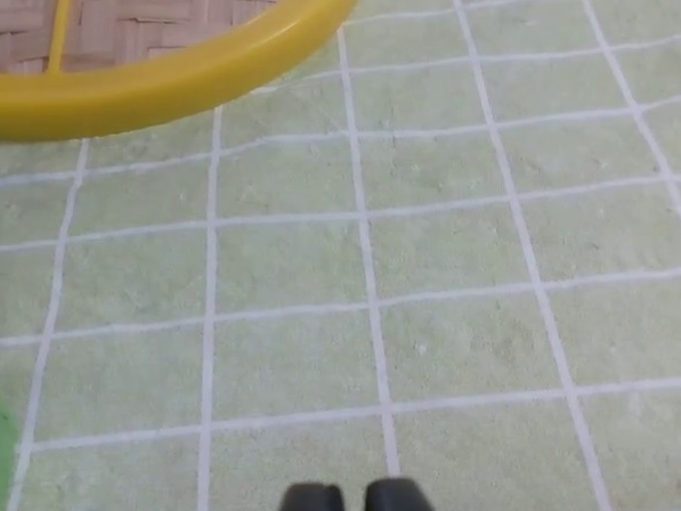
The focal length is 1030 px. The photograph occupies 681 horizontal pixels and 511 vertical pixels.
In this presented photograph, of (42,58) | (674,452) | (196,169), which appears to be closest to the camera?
(674,452)

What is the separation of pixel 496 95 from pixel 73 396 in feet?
0.608

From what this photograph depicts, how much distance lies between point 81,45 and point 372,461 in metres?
0.209

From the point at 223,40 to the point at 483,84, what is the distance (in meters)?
0.097

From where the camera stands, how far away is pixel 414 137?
14.19 inches

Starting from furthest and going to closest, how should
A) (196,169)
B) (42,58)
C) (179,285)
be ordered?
1. (42,58)
2. (196,169)
3. (179,285)

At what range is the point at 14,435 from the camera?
0.893 ft

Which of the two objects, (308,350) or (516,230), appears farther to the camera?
(516,230)

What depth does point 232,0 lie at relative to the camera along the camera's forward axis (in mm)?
400

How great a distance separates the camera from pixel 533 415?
0.882ft

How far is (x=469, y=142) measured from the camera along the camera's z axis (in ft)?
1.171

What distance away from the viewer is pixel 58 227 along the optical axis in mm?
341

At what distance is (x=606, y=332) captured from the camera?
0.288 m

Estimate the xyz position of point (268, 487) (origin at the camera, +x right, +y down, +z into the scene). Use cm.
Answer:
(-1.8, 5.9, 25.9)

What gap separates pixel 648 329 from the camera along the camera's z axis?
28.8 cm

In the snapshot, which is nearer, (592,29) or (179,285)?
(179,285)

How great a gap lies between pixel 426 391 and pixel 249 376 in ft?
0.162

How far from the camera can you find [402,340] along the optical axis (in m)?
0.292

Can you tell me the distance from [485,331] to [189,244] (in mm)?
99

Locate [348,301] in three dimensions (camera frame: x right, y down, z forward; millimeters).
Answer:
(2, 14, 305)

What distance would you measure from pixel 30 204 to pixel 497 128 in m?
0.163

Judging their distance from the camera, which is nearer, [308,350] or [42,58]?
[308,350]

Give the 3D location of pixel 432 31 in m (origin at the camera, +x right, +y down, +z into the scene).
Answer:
(0.036, -0.088, 0.411)
